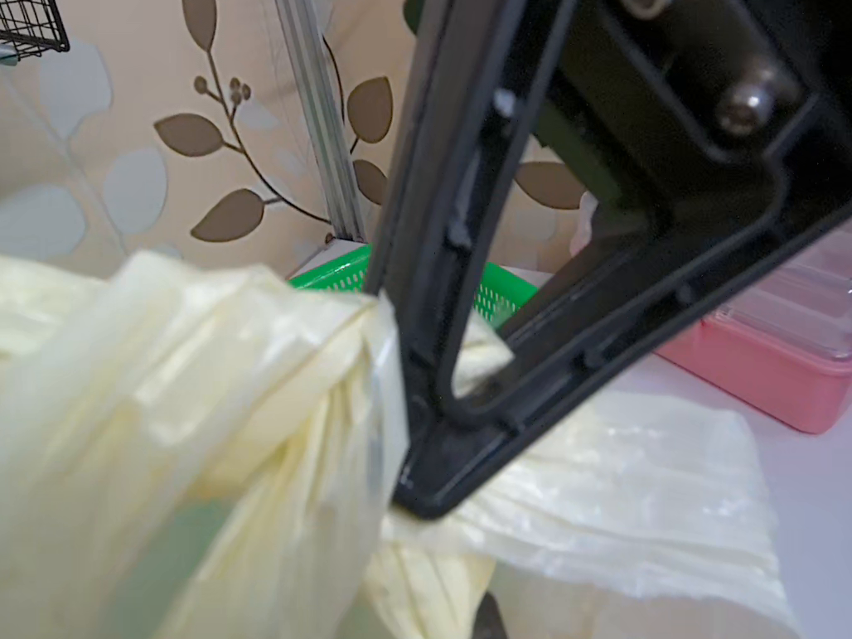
What is the forward (approach-axis) distance from the jaw tips to the pink box at <801, 341>?
Options: 13.6 cm | 28.6 cm | 60.2 cm
Answer: 28.6 cm
Is the target, the pink box at <801, 341>, left or right of where the fingers are?
Options: left | right
Answer: right
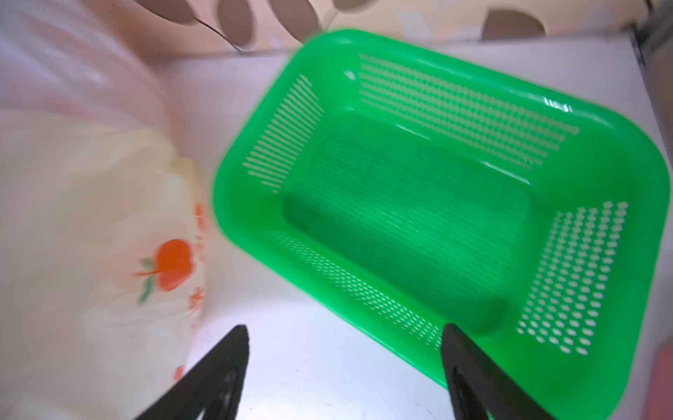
What is the forward (approach-axis) distance from the jaw tips to the green basket at <440, 193>?
Options: 11.7 cm | 22.1 cm
Answer: 22.1 cm
Is the target, the green basket at <440, 193>, left or right of where the fingers are?
Options: right | left
Answer: right
